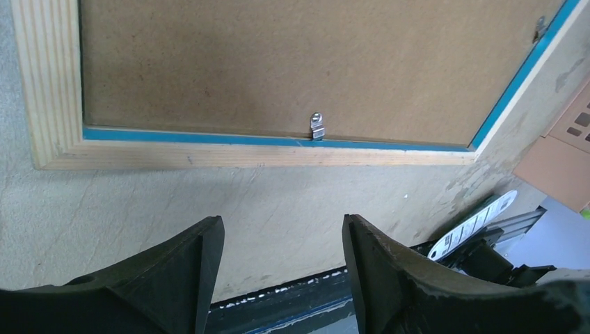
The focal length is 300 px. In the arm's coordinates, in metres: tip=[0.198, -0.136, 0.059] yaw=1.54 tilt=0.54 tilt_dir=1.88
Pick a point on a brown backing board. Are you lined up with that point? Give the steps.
Brown backing board: at (202, 65)
Where the gripper would land: (245, 165)
Offset right in the image ≈ -0.016 m
Offset up in the image ≈ 0.067 m
Image right, in the arm's axes = (cos(yaw), sin(yaw)) = (cos(1.54), sin(1.54)) = (0.031, 1.000)
Image up, in the arm's axes = (-sin(yaw), cos(yaw)) = (-1.000, 0.031)
Move = offset right × image right + offset up × image up = -0.016 × (0.031, 1.000) + 0.067 × (-1.000, 0.031) = (-0.067, -0.014) m
Goal = tip + move = (0.198, -0.136) + (-0.067, -0.014) = (0.131, -0.150) m
Distance to move = √((-0.067)² + (-0.014)²) = 0.068 m
Lined up (within 0.02 m)? 0.068 ≥ 0.02, so no
